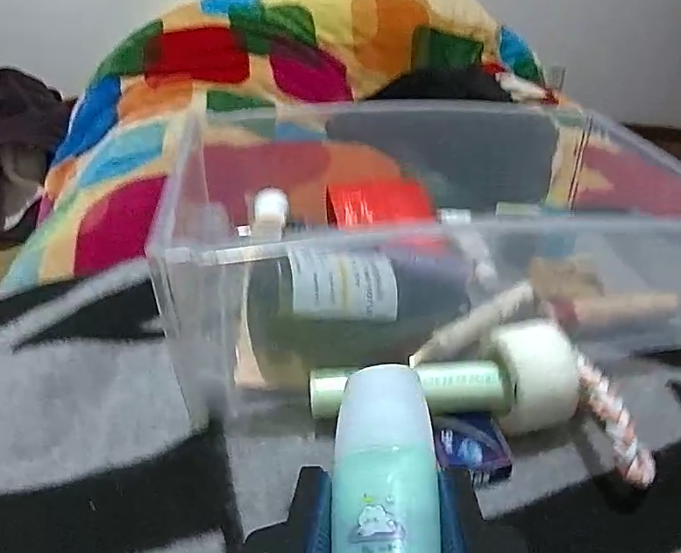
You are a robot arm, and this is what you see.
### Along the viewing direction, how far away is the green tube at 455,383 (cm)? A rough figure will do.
18 centimeters

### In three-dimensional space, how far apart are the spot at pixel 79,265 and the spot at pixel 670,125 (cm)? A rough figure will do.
258 centimeters

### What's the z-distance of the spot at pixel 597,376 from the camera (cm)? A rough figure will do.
17 centimeters

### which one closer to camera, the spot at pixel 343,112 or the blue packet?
the blue packet

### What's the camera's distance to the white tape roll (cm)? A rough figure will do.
17 centimeters

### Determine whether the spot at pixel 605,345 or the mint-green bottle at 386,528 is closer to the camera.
the mint-green bottle at 386,528

